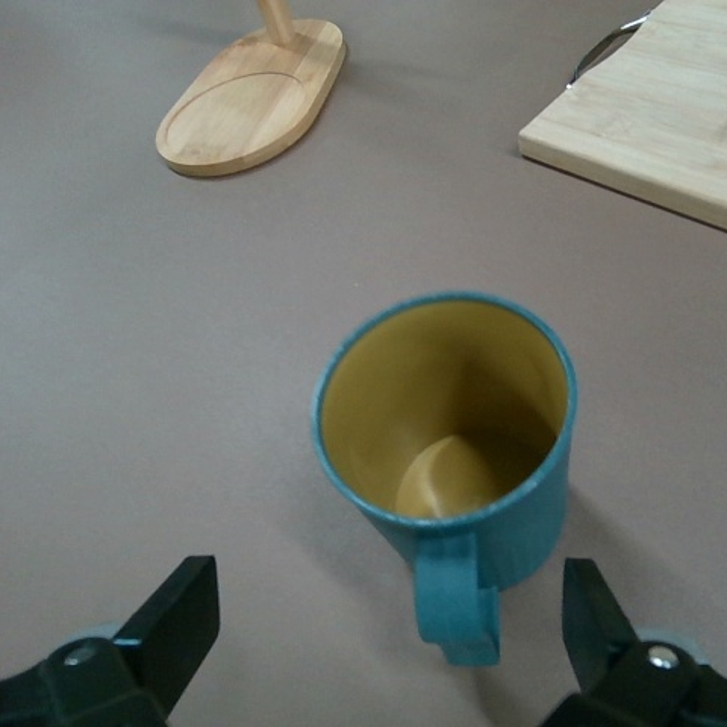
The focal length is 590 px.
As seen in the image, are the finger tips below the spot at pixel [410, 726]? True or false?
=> False.
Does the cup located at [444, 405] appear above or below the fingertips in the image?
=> Above.
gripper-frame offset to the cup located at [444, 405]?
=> 1.7 centimeters to the right, 3.9 centimeters up and 9.2 centimeters forward.
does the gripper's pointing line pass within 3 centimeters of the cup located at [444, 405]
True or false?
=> False.
